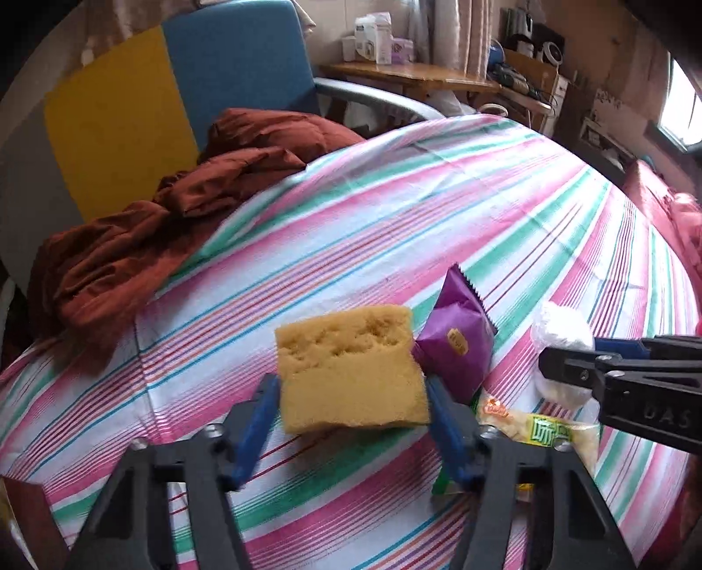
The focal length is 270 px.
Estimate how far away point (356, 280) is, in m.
0.180
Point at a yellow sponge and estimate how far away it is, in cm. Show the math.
Pixel: (351, 364)
Endpoints: (278, 374), (418, 364)
Apparent size = √((418 − 278)² + (374 − 364)²) = 140 px
Physical size ≈ 6.3 cm
Distance = focal length × physical size / apparent size = 270 × 6.3 / 140 = 12.2 cm
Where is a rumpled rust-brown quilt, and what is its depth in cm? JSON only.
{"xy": [132, 246], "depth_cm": 16.0}
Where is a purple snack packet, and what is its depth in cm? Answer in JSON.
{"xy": [456, 347], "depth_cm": 11.6}
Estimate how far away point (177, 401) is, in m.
0.133
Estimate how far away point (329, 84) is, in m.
0.564
